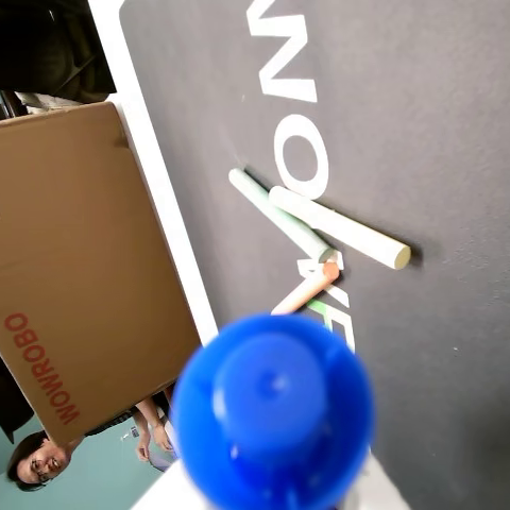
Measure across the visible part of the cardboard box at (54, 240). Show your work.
Actual size ≈ 39.6 cm
Opposite edges: (11, 119), (117, 415)
Size in pixels = √((117 - 11)² + (415 - 119)²) = 314 px
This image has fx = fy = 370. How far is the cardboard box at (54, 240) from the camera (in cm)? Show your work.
Depth = focal length × actual size / size in pixels = 370 × 39.6 / 314 = 46.7 cm
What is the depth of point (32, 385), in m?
0.452
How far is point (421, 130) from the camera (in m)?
0.116
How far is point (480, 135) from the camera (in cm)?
10.3
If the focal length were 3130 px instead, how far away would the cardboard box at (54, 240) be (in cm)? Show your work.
Depth = focal length × actual size / size in pixels = 3130 × 39.6 / 314 = 394.7 cm
